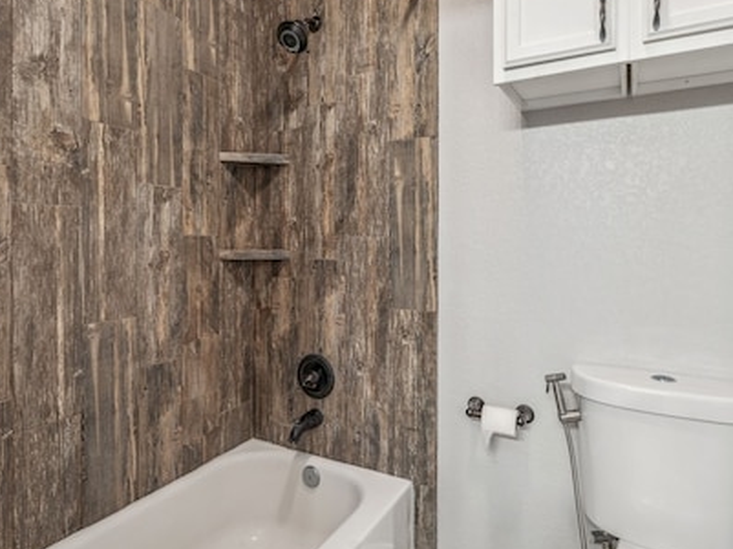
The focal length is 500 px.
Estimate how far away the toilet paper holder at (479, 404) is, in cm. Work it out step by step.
Endpoints: (466, 407), (534, 417)
Real size ≈ 22.9 cm
Size in pixels = √((534 - 466)² + (417 - 407)²) = 69 px
Depth = focal length · real size / size in pixels = 500 · 22.9 / 69 = 165.9 cm
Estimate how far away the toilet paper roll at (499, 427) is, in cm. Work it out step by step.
Endpoints: (487, 403), (487, 447)
Real size ≈ 14.2 cm
Size in pixels = 447 - 403 = 44 px
Depth = focal length · real size / size in pixels = 500 · 14.2 / 44 = 161.4 cm
